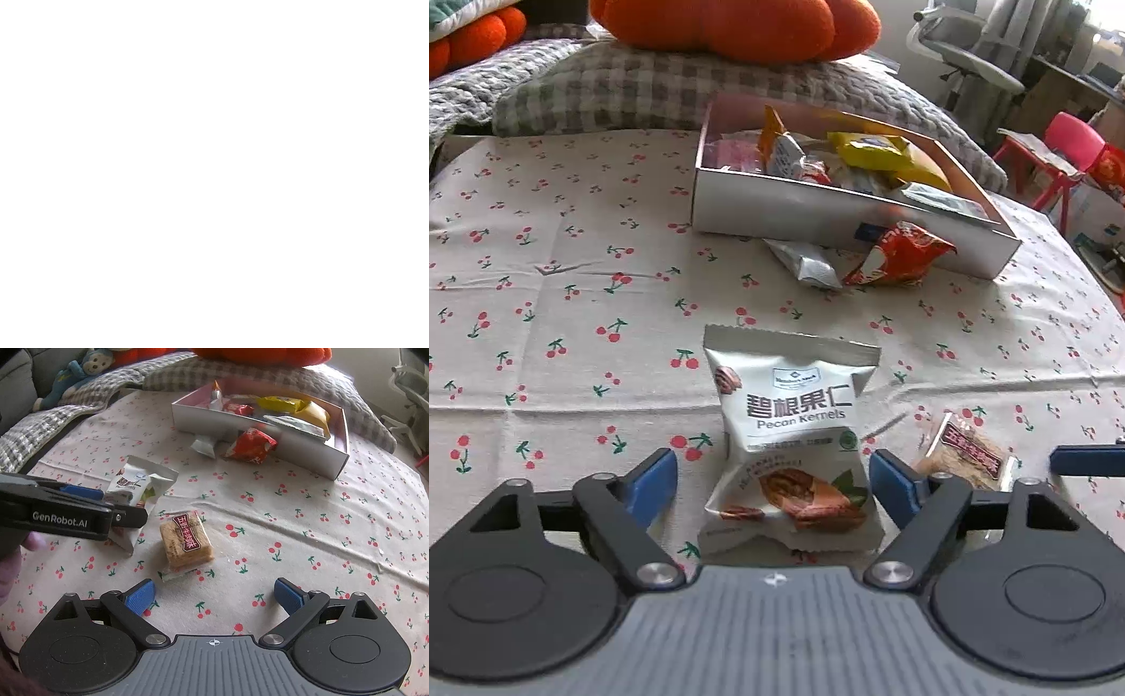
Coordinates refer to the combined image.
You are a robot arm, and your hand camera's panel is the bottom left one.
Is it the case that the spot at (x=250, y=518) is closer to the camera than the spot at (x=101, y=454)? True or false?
True
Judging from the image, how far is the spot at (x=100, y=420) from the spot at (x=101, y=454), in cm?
~15.7 centimetres
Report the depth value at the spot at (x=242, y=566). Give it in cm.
~16.4 centimetres
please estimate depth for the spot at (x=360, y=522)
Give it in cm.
~18.7 centimetres
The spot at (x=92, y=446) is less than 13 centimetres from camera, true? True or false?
False
